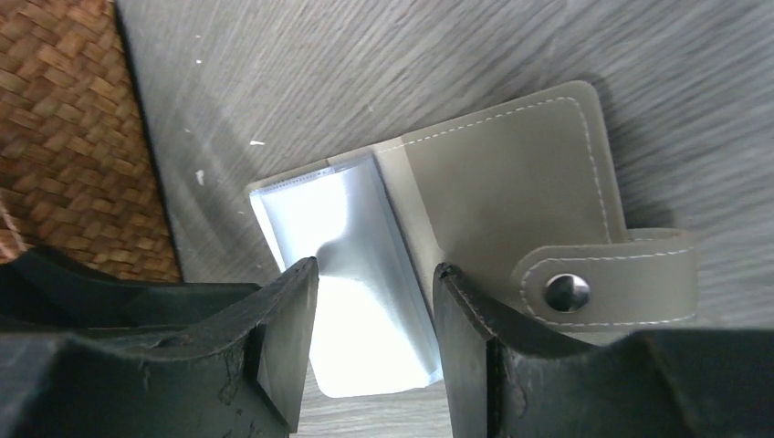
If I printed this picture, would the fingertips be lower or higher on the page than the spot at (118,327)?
higher
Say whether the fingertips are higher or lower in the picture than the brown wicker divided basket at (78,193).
lower
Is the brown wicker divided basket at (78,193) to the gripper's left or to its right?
left
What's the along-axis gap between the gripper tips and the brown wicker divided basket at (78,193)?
7 cm
